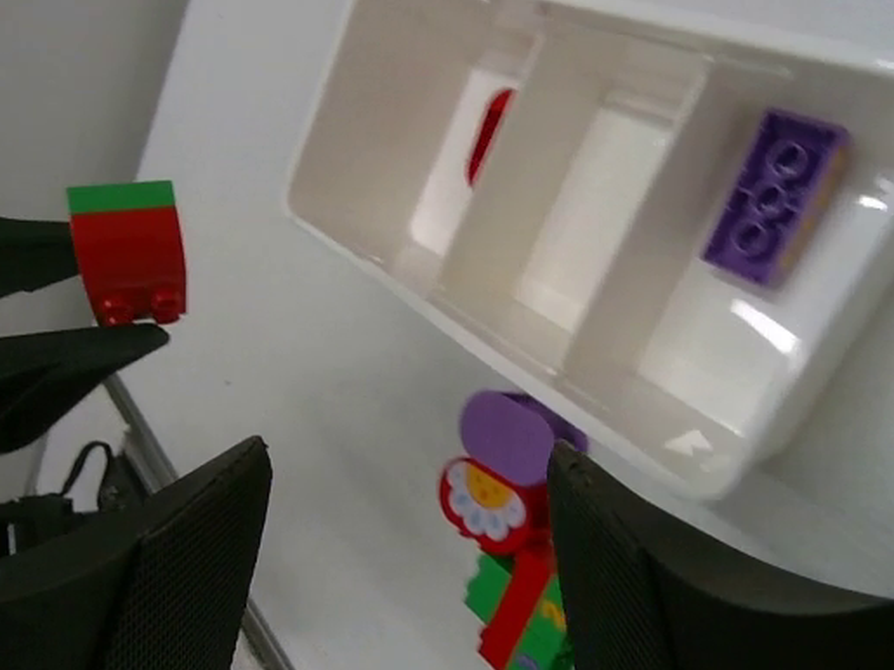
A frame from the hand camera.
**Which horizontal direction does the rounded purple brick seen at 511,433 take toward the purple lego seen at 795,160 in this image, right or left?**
right

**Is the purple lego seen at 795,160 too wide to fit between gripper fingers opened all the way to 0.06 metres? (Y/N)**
N

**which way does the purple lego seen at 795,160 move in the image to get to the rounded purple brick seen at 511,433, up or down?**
down

